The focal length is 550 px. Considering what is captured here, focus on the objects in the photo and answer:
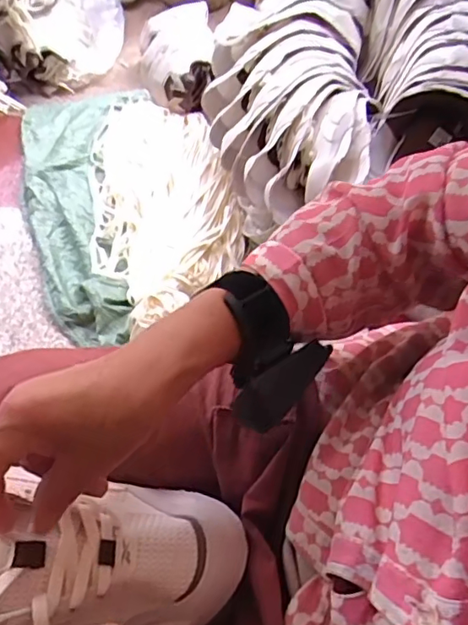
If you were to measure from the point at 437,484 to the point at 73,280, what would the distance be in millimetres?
787

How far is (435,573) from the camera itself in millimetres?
257

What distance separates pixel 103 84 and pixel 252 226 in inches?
21.19

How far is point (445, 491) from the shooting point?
27.3 cm

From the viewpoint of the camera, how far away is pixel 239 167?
2.662ft

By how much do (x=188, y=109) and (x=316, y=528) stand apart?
88.4 centimetres

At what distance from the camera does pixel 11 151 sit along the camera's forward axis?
116.7 centimetres

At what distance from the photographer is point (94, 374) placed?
29.5 centimetres

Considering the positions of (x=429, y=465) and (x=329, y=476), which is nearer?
(x=429, y=465)

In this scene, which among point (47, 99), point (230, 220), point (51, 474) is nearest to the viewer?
point (51, 474)

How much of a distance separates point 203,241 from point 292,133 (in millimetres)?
251

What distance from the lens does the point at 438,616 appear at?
24.3 cm

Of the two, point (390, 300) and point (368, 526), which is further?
point (390, 300)

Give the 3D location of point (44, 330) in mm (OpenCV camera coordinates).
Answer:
(-315, 31, 916)

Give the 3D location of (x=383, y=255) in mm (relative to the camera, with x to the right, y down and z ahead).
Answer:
(97, -37, 358)

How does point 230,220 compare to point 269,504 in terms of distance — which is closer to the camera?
point 269,504

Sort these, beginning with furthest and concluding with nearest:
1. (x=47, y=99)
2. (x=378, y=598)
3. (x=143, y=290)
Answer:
(x=47, y=99), (x=143, y=290), (x=378, y=598)

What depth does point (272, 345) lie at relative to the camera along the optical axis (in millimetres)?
343

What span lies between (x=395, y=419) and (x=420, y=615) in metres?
0.119

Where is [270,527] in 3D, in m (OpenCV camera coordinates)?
(0.026, 0.151, 0.383)

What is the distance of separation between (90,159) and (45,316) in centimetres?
33.6

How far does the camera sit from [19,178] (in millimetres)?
1052

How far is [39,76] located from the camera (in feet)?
3.916
